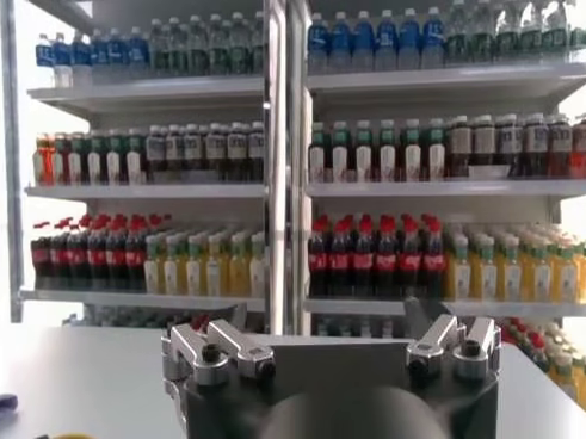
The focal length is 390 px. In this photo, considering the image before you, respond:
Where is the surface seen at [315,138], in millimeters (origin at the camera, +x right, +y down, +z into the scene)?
(73, -251, 1221)

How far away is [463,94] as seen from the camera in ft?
4.235

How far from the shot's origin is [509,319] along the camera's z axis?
1258mm

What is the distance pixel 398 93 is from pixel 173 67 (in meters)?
0.745

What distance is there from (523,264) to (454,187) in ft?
0.963

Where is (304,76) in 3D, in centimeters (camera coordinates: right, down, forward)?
(3.8, -43.2, 118.6)

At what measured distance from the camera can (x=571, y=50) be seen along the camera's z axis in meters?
1.114

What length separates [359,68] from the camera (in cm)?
123.5

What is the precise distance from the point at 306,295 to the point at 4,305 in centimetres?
182.0

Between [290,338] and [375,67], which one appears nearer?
[290,338]

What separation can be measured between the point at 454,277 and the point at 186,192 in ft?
2.807

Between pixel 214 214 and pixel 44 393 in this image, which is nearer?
pixel 44 393

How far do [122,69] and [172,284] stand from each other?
740mm

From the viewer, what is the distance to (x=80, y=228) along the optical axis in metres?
1.417

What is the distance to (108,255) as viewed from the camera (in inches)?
52.26

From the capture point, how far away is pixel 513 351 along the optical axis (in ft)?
1.960

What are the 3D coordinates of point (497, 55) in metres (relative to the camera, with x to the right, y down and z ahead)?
(0.625, -0.502, 1.152)

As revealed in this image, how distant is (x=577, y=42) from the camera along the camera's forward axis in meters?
1.096

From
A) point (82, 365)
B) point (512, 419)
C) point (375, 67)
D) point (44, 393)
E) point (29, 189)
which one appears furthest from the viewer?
point (29, 189)

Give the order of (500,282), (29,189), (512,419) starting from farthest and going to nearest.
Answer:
(29,189) → (500,282) → (512,419)

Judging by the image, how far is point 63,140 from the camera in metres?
1.390

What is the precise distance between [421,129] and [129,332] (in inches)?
37.43

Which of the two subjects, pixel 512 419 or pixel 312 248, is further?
pixel 312 248
